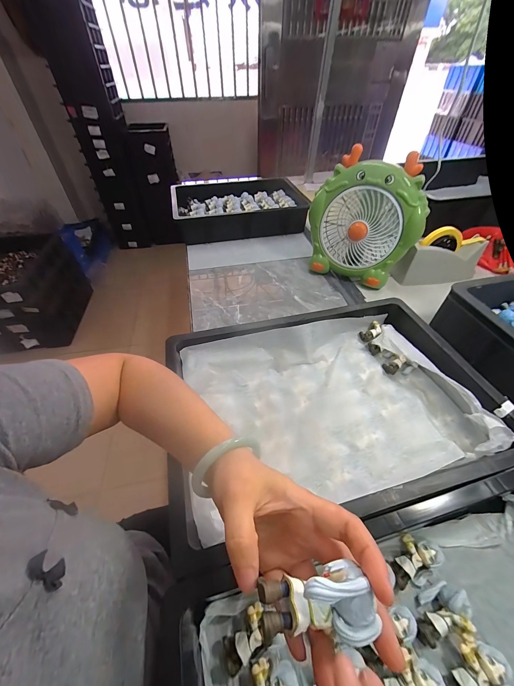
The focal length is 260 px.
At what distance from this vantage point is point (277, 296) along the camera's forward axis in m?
0.652

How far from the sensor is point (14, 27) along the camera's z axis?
136.3cm

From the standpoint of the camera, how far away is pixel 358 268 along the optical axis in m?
0.653

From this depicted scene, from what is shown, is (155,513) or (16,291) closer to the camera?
(155,513)

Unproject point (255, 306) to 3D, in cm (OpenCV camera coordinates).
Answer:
(-0.4, -8.9, 63.4)

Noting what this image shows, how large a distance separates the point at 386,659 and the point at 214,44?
287.4 centimetres

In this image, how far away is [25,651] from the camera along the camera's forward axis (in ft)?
0.468

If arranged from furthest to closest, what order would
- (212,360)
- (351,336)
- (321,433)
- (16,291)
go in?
(16,291) → (351,336) → (212,360) → (321,433)

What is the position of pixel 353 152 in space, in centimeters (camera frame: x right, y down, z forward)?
(20.0, -39.2, 53.3)

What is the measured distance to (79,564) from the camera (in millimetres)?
181

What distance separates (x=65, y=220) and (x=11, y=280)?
1.090 m

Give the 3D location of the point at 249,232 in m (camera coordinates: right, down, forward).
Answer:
(-0.024, -0.361, 0.849)

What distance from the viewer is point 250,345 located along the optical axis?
455mm

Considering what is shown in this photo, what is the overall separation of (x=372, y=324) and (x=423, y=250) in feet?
0.908

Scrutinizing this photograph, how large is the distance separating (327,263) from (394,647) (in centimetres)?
67.1

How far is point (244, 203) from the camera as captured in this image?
93.7 centimetres

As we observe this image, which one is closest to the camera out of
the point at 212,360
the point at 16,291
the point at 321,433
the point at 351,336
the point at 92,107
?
the point at 321,433

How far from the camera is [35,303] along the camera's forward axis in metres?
1.308

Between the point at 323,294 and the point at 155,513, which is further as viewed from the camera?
the point at 323,294

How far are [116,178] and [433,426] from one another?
7.892ft

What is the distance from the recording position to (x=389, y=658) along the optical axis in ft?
0.426

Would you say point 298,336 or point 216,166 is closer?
point 298,336

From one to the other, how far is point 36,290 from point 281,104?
2.083 metres
